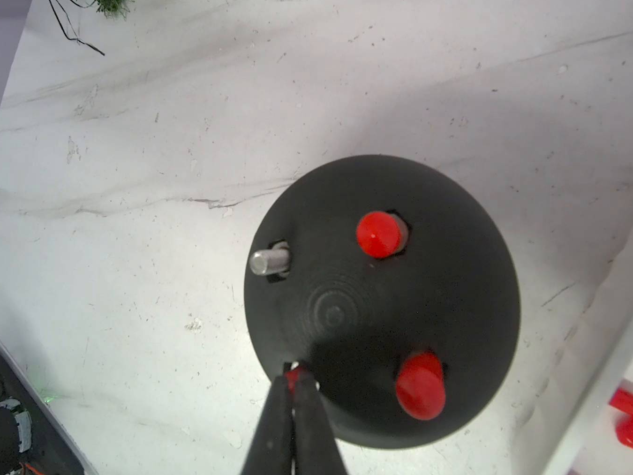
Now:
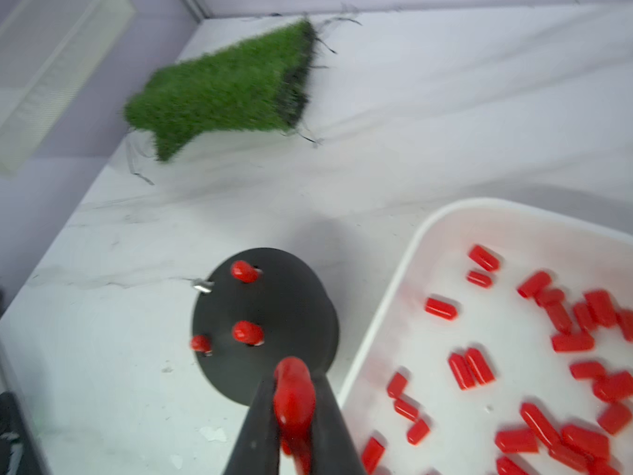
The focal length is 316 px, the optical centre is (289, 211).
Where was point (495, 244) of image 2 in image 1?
out of view
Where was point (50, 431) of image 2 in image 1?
[58, 395]
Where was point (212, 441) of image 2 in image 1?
hidden
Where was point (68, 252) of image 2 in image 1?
[9, 170]
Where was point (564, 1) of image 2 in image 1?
out of view
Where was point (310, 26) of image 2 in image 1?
out of view
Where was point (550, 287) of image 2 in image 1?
out of view
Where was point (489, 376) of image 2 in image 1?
out of view
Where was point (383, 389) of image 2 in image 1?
[566, 365]
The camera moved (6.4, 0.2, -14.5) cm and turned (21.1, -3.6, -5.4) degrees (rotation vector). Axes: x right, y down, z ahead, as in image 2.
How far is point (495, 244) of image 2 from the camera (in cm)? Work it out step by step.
Match in image 1: out of view, so can't triangulate
Estimated depth ≈ 26.1 cm
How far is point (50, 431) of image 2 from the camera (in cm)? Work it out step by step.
Match in image 1: (58, 395)
Lens distortion: small, but non-square pixels can throw off triangulation
Estimated depth ≈ 41.0 cm
